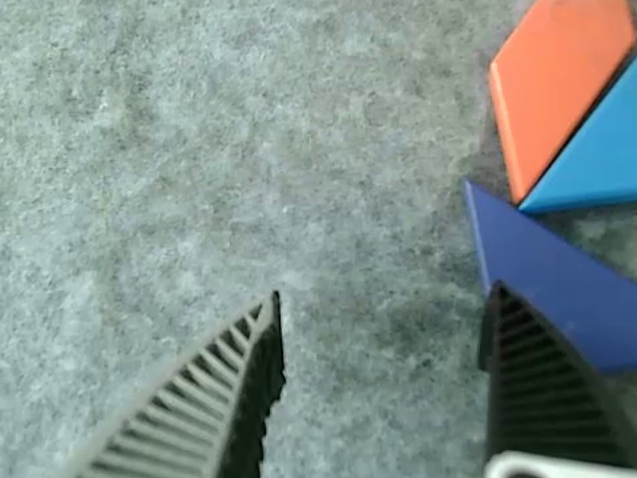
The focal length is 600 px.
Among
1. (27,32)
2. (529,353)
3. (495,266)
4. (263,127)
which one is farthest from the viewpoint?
(27,32)

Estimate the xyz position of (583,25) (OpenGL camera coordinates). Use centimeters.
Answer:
(6.4, 5.1, -14.2)

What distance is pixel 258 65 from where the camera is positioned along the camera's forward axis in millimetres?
173

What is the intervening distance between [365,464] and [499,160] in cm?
8.1

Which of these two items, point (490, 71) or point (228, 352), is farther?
point (490, 71)

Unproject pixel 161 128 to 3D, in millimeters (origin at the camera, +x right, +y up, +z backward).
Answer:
(-46, 33, -178)

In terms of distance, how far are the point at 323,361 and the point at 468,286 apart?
4.1 centimetres

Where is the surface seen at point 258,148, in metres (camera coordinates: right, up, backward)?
(-0.017, 0.025, -0.168)

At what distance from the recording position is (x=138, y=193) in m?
0.176

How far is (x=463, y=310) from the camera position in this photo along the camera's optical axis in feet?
0.474

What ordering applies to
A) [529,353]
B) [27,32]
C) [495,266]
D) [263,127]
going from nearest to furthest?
[529,353] → [495,266] → [263,127] → [27,32]

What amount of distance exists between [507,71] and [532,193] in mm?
32

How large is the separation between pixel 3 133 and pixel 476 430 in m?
0.167

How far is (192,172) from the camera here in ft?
0.565

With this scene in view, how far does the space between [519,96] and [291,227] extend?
0.218 feet

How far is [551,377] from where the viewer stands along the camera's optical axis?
0.322ft

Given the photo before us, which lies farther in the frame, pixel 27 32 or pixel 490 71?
pixel 27 32

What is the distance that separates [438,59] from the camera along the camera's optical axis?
0.519ft

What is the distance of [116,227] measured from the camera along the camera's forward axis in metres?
0.176

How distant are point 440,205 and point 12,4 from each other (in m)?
0.161

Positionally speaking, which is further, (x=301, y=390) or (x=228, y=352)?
(x=301, y=390)

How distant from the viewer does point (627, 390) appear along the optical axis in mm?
132

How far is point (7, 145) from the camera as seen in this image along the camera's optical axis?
0.193 metres
